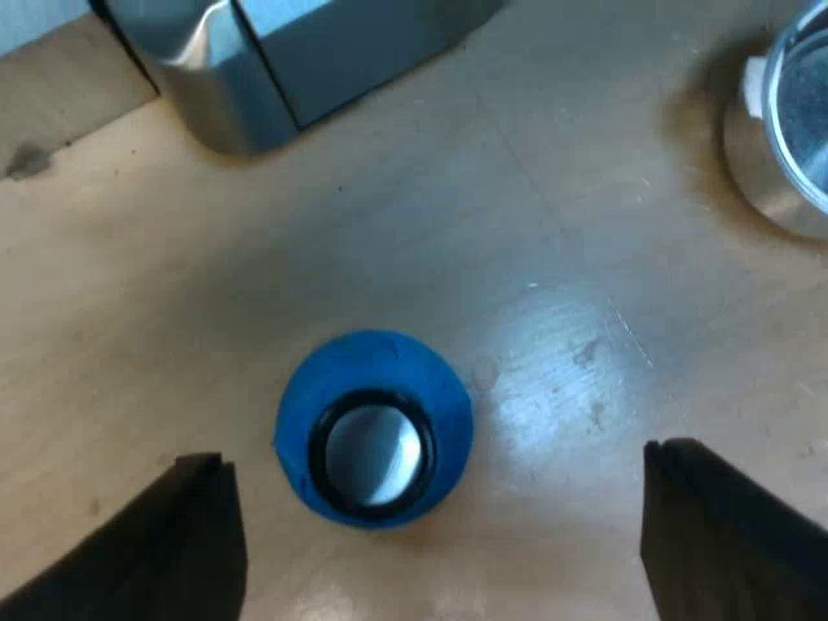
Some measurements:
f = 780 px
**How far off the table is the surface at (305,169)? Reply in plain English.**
Its height is 0.0 cm.

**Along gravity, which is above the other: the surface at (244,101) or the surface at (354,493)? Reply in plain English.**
The surface at (354,493) is higher.

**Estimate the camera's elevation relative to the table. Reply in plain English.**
The camera is at 21.4 cm.

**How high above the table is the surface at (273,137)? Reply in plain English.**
Its height is 2.0 cm.

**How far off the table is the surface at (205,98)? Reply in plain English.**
It's 4.0 cm up.

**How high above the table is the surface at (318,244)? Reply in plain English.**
It's 0.0 cm up.

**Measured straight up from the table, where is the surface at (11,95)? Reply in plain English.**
It's 3.7 cm up.

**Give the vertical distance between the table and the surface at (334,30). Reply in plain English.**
It's 4.3 cm up.

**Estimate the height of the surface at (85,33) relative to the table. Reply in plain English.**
Its height is 4.6 cm.

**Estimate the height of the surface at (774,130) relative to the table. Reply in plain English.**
It's 3.9 cm up.

